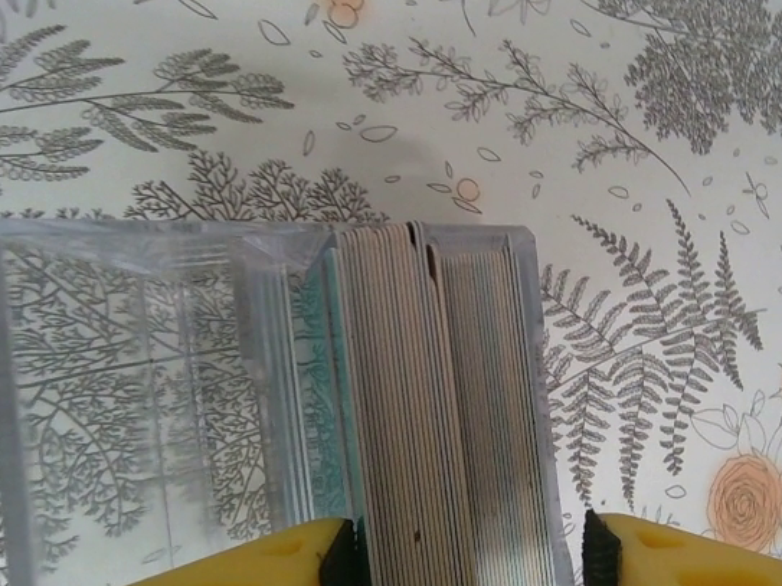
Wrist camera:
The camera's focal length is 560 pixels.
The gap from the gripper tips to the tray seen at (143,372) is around 96 mm.
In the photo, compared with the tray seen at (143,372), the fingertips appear lower.
